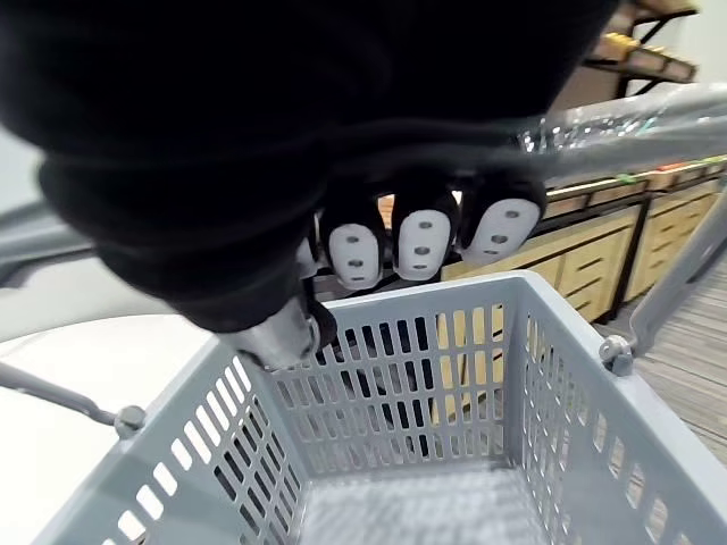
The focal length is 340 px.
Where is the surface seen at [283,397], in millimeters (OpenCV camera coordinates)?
(-63, 97, 297)

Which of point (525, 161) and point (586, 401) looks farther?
point (586, 401)

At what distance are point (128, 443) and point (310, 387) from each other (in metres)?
0.151

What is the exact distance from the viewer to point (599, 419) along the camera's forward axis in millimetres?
146

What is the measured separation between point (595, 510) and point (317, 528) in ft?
0.752

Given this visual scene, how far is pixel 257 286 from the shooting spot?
64mm

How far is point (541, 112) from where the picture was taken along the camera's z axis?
2.96 inches

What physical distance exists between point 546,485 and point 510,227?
0.233m

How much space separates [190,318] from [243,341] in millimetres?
16

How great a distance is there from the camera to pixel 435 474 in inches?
12.38

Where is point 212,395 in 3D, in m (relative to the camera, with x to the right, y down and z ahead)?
(-0.106, 0.081, 0.253)

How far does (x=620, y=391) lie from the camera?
0.130 m

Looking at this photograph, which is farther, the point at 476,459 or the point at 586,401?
the point at 476,459

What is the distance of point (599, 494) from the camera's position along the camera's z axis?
151mm

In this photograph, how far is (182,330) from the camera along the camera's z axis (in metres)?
0.734

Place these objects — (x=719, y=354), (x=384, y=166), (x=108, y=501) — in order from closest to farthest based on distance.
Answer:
(x=384, y=166), (x=108, y=501), (x=719, y=354)

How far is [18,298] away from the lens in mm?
699

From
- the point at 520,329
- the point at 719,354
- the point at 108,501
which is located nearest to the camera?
the point at 108,501

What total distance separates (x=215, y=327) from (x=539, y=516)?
0.317m

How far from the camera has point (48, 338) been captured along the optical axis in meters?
0.728

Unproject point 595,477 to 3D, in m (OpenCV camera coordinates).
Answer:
(0.108, 0.086, 0.153)

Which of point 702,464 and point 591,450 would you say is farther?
point 591,450

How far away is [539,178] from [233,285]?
7.6cm
